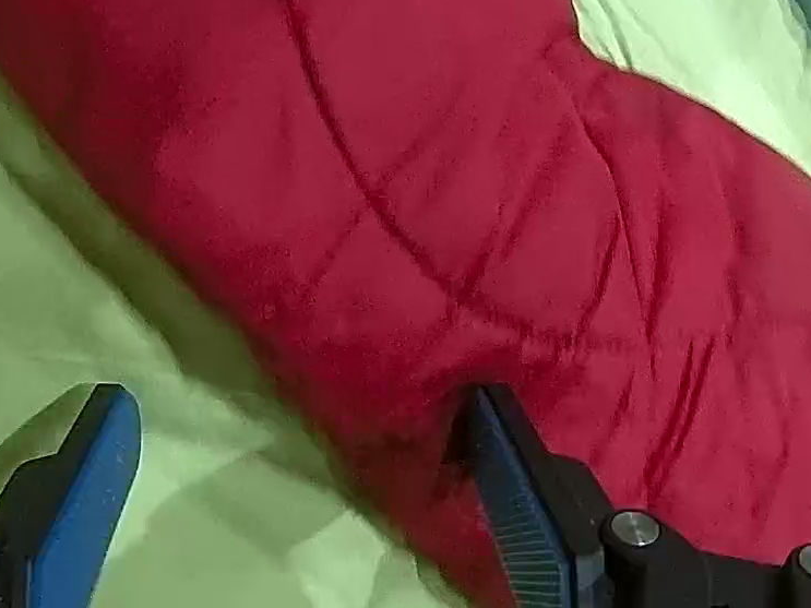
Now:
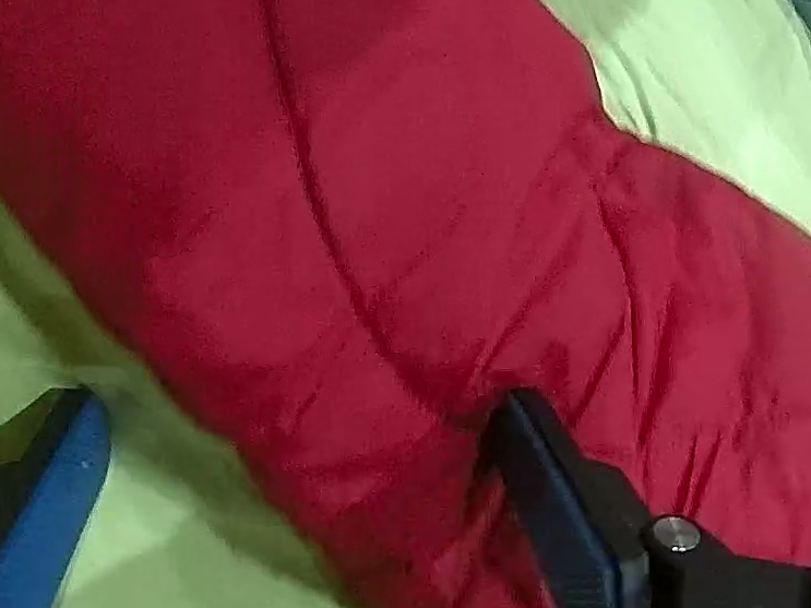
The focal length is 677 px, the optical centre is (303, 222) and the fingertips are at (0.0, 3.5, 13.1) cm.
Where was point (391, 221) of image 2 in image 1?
[388, 110]
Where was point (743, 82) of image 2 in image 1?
[719, 26]
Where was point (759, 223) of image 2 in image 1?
[737, 144]
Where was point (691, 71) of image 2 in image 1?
[666, 11]
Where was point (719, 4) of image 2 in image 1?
out of view
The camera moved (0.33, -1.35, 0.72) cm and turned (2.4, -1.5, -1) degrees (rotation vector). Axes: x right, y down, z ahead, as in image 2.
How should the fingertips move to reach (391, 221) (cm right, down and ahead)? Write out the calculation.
In image 1: (388, 110)
Lens distortion: small
Without the rotation = (388, 110) rotated by (-2.4, 1.5, 1) degrees = (407, 140)
Shift in y = 140 - 221 = -81 px
Pixels from centre = 140 - 222 = -82 px
Depth = (focal length · move down - pixels from centre · move ahead) / shift = (677 · (-1.35) - (-82) · 0.72) / (-81) = (-913.95 - (-59.04)) / (-81) = -854.91 / (-81) = 10.6 cm
Right of the camera = (x - centre x) · depth / focal length = (391 - 303) · 10.6 / 677 = 1.4 cm
Down from the camera = (y - centre y) · depth / focal length = (221 - 222) · 10.6 / 677 = 0.0 cm
Offset = (right, down, depth) - fingertips = (1.4, 0.0, 10.6) - (0.0, 3.5, 13.1) = (1.4, -3.5, -2.5) cm
Between the fingers? no
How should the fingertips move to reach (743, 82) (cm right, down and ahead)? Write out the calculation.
In image 1: (719, 26)
Lens distortion: too large to triangulate
Depth ≈ 23.7 cm
Right of the camera ≈ 18.6 cm
Down from the camera ≈ -5.9 cm
Offset = (right, down, depth) - fingertips = (18.6, -5.9, 23.7) - (0.0, 3.5, 13.1) = (18.6, -9.4, 10.6) cm
Between the fingers? no
